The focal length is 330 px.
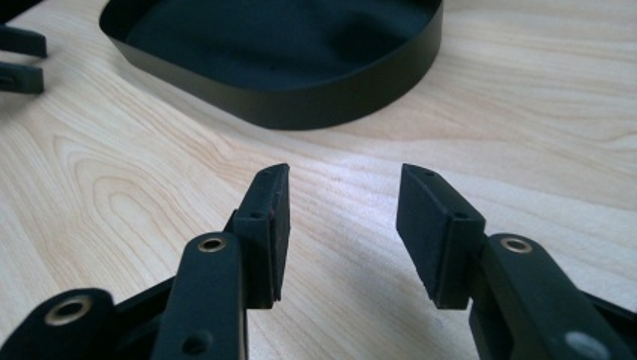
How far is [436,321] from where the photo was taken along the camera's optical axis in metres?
0.113

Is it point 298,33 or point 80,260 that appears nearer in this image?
point 80,260

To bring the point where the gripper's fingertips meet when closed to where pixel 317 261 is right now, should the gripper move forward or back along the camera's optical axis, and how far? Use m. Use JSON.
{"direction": "forward", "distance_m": 0.023}

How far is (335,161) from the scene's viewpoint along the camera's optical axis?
16.3cm

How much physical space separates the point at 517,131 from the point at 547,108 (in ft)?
0.065

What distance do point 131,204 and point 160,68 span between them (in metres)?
0.100

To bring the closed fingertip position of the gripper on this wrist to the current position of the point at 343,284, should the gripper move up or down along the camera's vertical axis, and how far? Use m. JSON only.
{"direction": "down", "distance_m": 0.034}

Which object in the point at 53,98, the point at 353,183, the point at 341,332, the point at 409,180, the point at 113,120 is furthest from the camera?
the point at 53,98

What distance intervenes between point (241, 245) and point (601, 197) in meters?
0.134

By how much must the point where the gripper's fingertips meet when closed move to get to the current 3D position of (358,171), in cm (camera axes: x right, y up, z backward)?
(1.0, 1.0, -4.3)

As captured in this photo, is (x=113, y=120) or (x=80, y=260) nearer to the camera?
(x=80, y=260)

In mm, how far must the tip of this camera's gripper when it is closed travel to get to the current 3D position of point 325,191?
42

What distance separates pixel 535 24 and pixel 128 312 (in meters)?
0.232

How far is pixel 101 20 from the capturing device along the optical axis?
0.269 meters

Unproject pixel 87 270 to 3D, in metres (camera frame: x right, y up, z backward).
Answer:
(-0.114, -0.045, -0.161)

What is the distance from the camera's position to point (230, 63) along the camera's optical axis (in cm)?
23.3

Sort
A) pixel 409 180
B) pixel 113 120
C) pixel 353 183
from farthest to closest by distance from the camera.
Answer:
pixel 113 120 > pixel 353 183 > pixel 409 180

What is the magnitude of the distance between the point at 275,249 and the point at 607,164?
0.138 meters

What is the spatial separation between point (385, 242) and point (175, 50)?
0.236 metres

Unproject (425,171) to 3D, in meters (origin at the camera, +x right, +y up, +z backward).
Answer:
(0.032, 0.002, -0.095)

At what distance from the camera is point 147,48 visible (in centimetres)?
28.0

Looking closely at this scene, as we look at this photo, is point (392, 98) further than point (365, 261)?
Yes

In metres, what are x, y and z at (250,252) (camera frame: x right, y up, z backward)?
(-0.015, -0.017, -0.075)

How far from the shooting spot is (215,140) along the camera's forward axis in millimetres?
193

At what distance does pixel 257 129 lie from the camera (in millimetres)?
189

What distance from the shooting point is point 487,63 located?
176 millimetres

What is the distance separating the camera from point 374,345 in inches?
4.45
